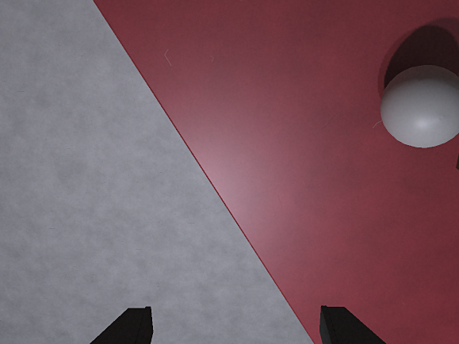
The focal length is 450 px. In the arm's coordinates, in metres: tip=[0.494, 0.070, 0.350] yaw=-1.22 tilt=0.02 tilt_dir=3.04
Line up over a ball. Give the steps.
Ball: pixel (425, 106)
Spot straight below the gripper: (234, 92)
Error right in the image ≈ 0.151 m
Error up in the image ≈ 0.002 m
Image right, in the arm's axes = (cos(yaw), sin(yaw)) = (cos(-1.22), sin(-1.22)) = (0.344, -0.939)
Image up, in the arm's axes = (-sin(yaw), cos(yaw)) = (0.939, 0.344)
Move = error right · image right + error up · image up = 0.151 · (0.344, -0.939) + 0.002 · (0.939, 0.344) = (0.054, -0.141) m
New position = tip + move = (0.494, 0.070) + (0.054, -0.141) = (0.548, -0.071) m
Length of the move = √(0.054² + (-0.141)²) = 0.151 m
Already lined up (within 0.02 m)? 0.151 ≥ 0.02, so no
